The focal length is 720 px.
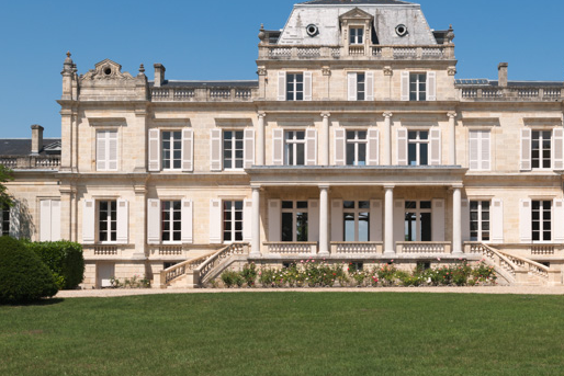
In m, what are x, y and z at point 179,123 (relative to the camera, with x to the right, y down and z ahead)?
(-5.43, -3.48, 39.39)

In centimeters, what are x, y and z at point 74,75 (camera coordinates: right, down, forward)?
(-1086, -597, 3924)

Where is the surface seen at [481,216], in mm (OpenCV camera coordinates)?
(10529, 1504, 37480)

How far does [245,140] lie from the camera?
3901 cm

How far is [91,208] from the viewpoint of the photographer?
39.0 meters

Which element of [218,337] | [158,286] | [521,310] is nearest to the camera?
[218,337]

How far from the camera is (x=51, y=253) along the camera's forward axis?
1310 inches

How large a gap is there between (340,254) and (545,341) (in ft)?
68.6

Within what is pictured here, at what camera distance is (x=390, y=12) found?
39620mm

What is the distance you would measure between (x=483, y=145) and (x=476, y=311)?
64.9 feet

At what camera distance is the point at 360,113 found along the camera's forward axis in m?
37.3

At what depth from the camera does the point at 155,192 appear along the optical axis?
129ft

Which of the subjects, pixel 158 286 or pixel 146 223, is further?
pixel 146 223

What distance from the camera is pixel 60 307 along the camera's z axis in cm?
2252

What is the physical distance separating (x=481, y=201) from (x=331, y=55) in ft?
36.0

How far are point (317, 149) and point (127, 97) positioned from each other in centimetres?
1053

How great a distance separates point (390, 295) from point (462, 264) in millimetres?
8948

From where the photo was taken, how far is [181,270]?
3329 centimetres

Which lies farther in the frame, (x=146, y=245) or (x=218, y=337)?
(x=146, y=245)

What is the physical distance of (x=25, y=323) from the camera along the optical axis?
18395 mm

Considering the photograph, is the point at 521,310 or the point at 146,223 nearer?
the point at 521,310

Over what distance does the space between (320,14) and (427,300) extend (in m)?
21.8

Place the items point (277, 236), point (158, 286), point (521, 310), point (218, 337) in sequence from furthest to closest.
point (277, 236), point (158, 286), point (521, 310), point (218, 337)
